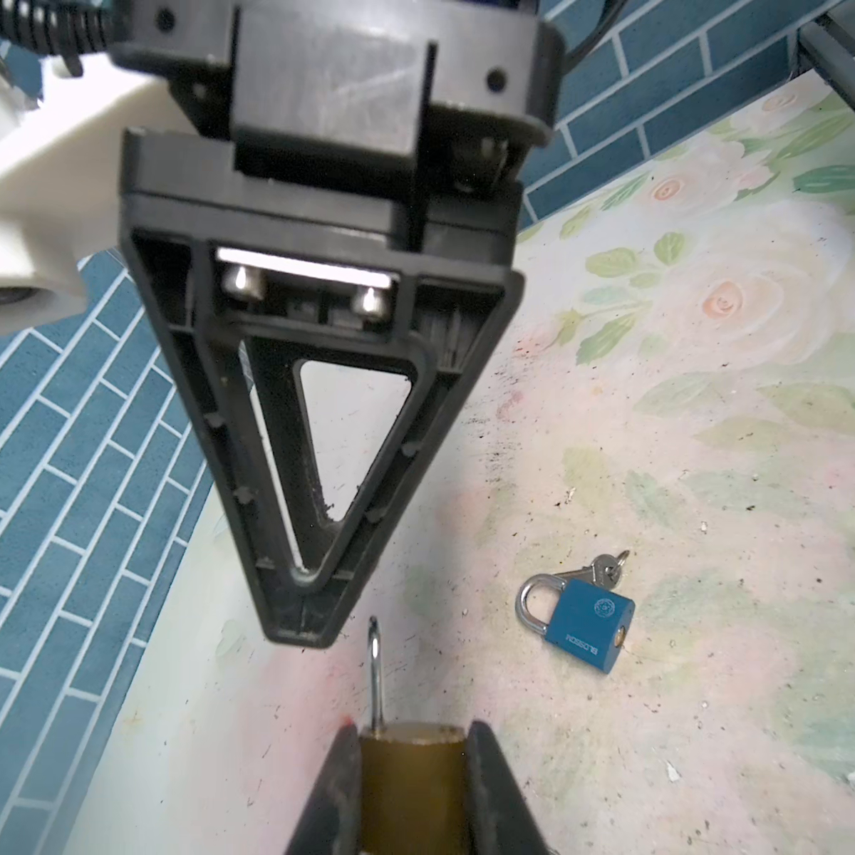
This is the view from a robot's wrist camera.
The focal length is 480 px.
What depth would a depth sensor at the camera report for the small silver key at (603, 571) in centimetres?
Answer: about 27.6 centimetres
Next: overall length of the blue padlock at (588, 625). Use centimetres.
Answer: about 6.7 centimetres
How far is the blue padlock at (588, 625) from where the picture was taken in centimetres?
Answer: about 25.3 centimetres
